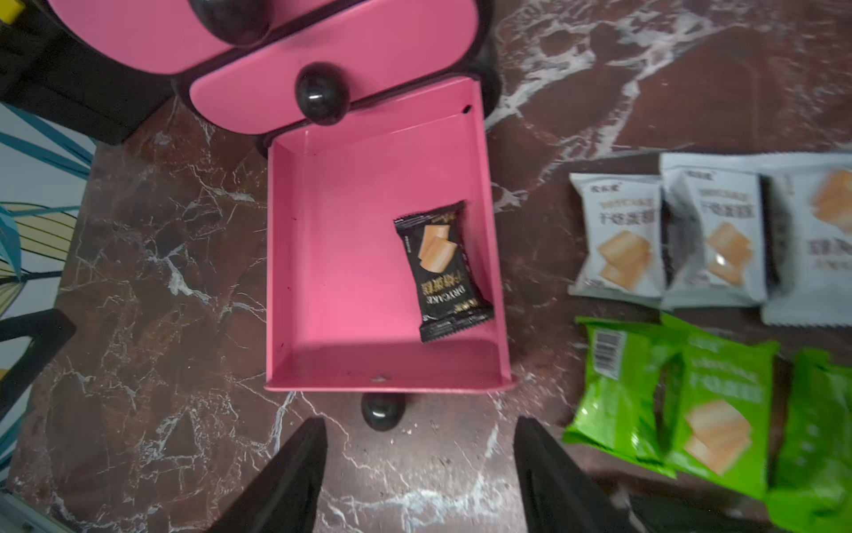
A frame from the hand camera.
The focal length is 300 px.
Query: Which horizontal direction in the image must a gripper holding the round black knob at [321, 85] go to deliver it to the dark packet at [454, 306], left or right?
Result: Right.
Query: Which way do you tap the dark packet at [454, 306], left or right in this view, to open the gap between it and the round black knob?
Result: Right.
Query: If the items were listed from top to bottom as they appear in the image, would the round black knob come after the dark packet at [454, 306]?
Result: No.
